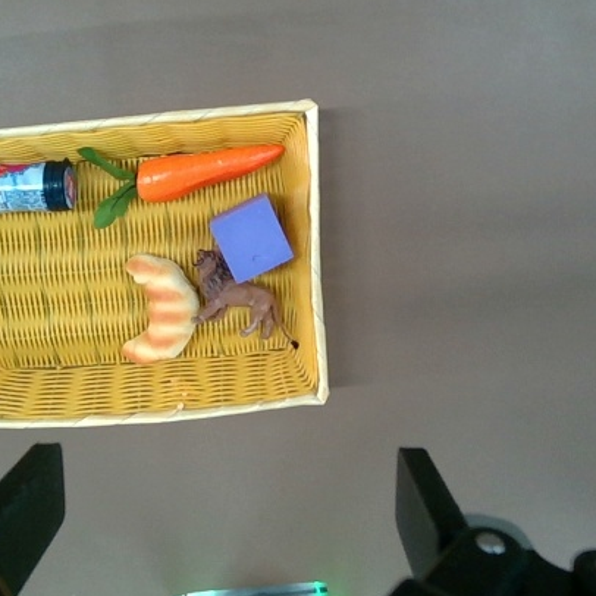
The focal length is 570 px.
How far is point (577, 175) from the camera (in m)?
0.575
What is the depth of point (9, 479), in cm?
12.8
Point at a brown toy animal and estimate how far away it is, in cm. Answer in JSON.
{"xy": [222, 294], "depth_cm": 56.1}
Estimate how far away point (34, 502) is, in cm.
13.1
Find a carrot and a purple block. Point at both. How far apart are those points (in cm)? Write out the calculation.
Carrot: pixel (168, 178), depth ≈ 52.6 cm
Purple block: pixel (248, 235), depth ≈ 52.4 cm
Difference in the image plane ≈ 9.2 cm
Depth difference = 52.6 − 52.4 = 0.2 cm
Total distance = √(difference in the image plane² + depth difference²) = √(9.2² + 0.2²) = 9.2 cm
